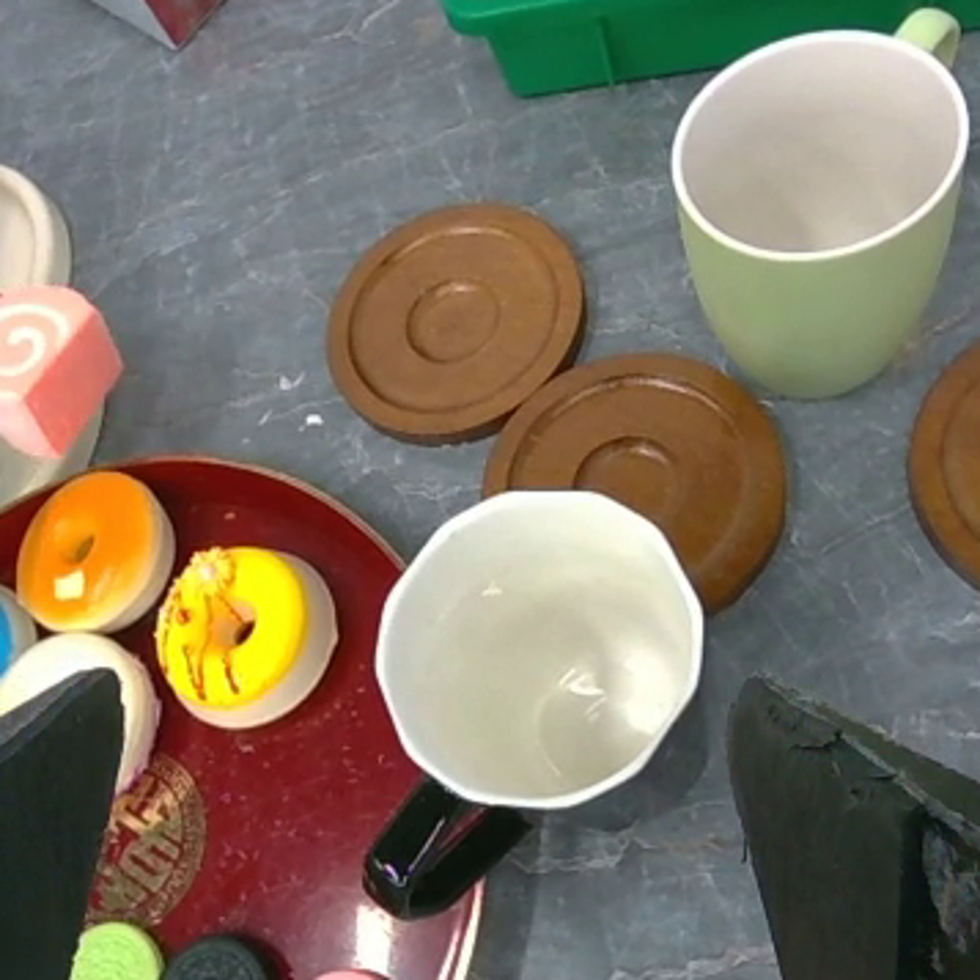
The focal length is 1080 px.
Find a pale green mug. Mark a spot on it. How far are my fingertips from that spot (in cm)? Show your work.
Where the fingertips would meet: at (419, 699), depth ≈ 14.9 cm
Pale green mug: at (819, 149), depth ≈ 35.3 cm
Ahead = object depth - fingertip depth = 35.3 - 14.9 = 20.4 cm
Right of the fingertips ≈ 12.9 cm
Down from the fingertips ≈ -15.7 cm
Total distance = √(ahead² + right² + down²) = √(20.4² + 12.9² + (-15.7)²) = 28.8 cm
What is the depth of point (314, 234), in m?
0.493
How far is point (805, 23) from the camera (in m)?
0.420
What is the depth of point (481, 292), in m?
0.443
